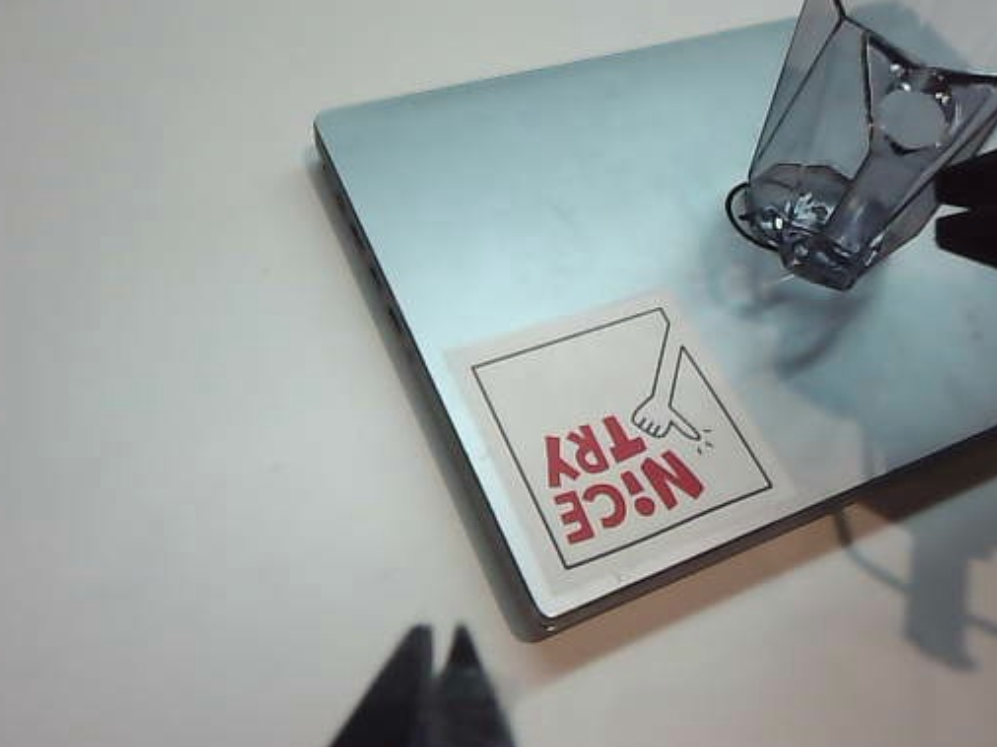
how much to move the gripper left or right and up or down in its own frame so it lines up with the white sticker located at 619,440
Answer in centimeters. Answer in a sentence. Move the gripper 3.8 cm to the right and 10.5 cm down.
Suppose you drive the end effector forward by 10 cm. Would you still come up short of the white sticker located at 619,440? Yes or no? yes
